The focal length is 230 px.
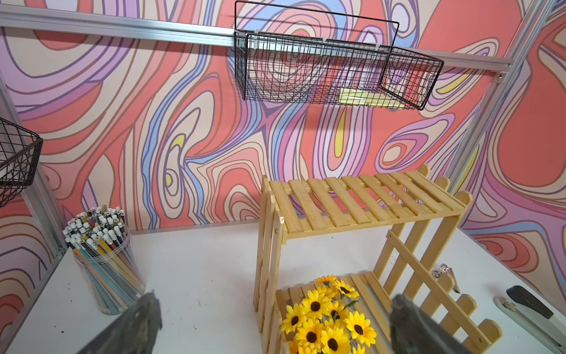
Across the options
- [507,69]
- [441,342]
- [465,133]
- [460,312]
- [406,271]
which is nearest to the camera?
[441,342]

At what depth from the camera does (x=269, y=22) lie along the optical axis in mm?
493

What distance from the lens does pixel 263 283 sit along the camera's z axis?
1.275 ft

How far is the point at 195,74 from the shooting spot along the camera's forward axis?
0.495m

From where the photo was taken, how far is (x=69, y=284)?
0.462 m

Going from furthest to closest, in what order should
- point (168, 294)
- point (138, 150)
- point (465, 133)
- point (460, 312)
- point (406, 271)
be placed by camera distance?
1. point (465, 133)
2. point (406, 271)
3. point (138, 150)
4. point (168, 294)
5. point (460, 312)

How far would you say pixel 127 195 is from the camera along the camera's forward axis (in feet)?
1.864

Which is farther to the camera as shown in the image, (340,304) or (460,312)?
(460,312)

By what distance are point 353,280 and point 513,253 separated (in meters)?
0.533

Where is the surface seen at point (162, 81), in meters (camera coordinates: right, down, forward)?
(-0.258, -0.191, 0.482)

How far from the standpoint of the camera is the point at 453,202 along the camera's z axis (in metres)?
0.359

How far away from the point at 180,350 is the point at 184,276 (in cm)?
14.3

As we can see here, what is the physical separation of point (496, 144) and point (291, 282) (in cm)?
73.1

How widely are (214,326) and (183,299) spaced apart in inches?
3.46

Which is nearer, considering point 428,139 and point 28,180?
point 28,180

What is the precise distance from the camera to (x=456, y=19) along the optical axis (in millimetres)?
612

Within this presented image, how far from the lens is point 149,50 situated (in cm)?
45.0

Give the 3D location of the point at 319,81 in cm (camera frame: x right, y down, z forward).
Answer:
(9.0, -22.2, 58.6)

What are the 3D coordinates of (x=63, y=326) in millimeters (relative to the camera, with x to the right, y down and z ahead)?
(-399, 254, 402)

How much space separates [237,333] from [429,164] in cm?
77.4

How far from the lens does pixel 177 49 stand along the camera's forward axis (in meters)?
0.465

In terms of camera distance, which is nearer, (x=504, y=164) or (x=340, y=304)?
(x=340, y=304)

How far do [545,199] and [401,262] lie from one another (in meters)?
0.488
